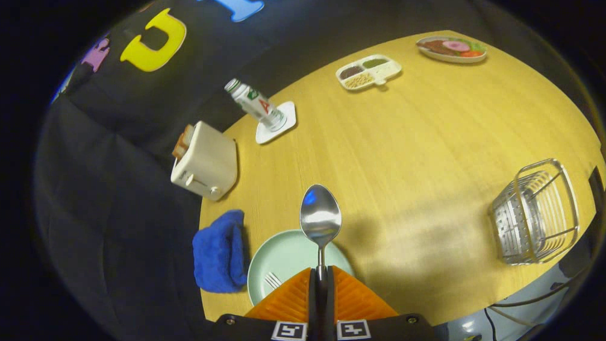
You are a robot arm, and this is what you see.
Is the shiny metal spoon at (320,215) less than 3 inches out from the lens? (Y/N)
N
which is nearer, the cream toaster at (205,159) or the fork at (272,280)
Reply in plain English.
In the comparison between the cream toaster at (205,159) and the fork at (272,280), the closer to the camera is the fork.
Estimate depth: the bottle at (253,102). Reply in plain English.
Looking through the camera, the bottle at (253,102) is about 18.0 inches away.
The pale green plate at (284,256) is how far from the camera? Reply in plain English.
The range from the camera to the pale green plate at (284,256) is 11.7 inches.
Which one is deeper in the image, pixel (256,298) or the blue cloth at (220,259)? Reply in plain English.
Of the blue cloth at (220,259) and pixel (256,298), the one sitting further away is the blue cloth at (220,259).
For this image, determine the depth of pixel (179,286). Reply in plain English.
The z-distance from the camera to pixel (179,286) is 23.3 inches.
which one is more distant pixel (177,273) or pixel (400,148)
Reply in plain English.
When pixel (177,273) and pixel (400,148) are compared by camera distance, the farther is pixel (177,273).
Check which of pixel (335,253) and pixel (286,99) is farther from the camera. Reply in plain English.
Between pixel (286,99) and pixel (335,253), the one that lies farther from the camera is pixel (286,99).
